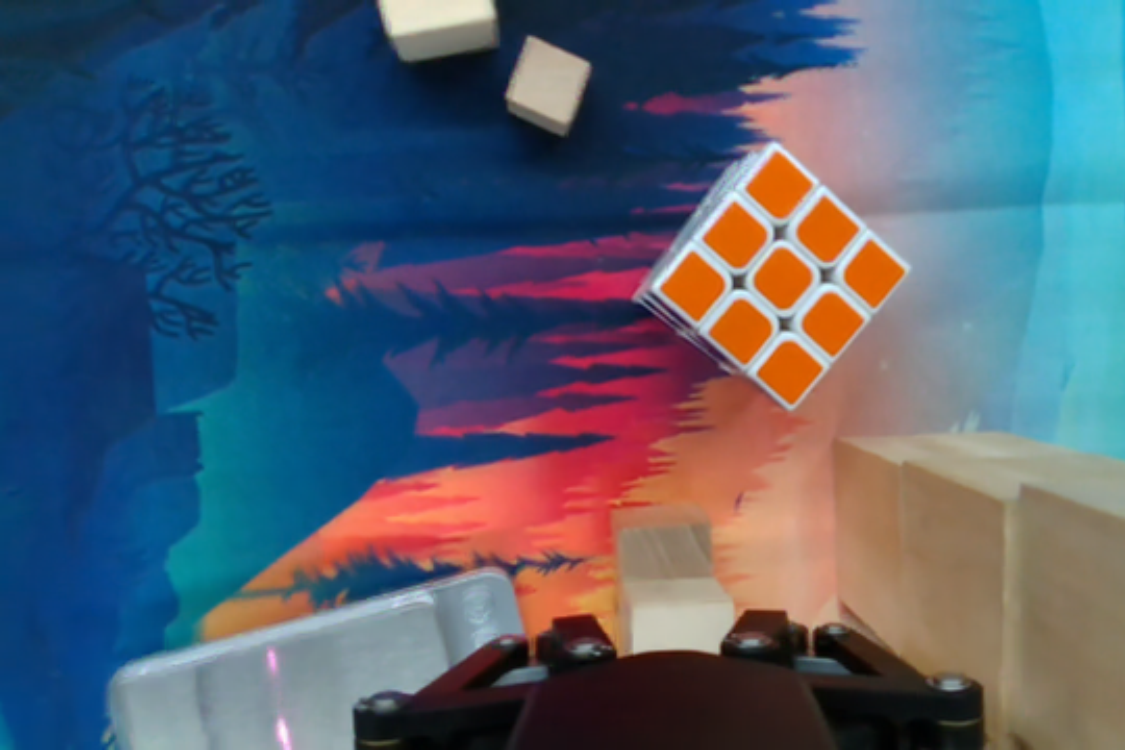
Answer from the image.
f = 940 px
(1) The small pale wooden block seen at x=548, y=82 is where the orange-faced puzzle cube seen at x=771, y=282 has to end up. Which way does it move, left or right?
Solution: left
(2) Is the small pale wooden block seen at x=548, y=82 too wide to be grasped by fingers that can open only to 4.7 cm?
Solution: nope
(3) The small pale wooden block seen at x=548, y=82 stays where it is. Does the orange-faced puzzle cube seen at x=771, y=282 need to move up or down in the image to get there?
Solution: up
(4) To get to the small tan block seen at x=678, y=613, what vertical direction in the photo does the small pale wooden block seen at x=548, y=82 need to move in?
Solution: down
